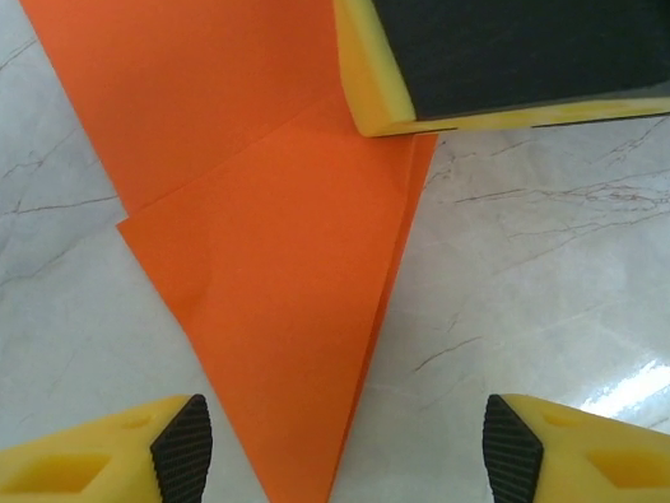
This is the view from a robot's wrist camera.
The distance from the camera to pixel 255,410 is 12.4 centimeters.
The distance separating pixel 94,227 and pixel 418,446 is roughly 9.9 centimeters.
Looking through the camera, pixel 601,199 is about 12.4 centimeters away.
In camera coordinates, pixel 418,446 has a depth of 12.3 centimeters.
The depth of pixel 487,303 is 12.4 centimeters.
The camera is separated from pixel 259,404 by 12.4 centimeters.
